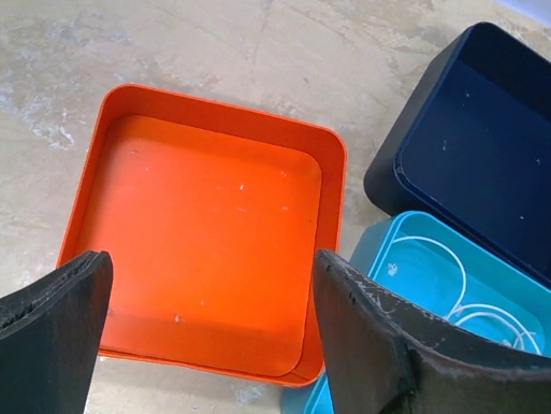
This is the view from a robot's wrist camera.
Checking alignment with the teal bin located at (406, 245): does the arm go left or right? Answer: Right.
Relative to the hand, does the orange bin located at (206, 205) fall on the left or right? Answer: Left.
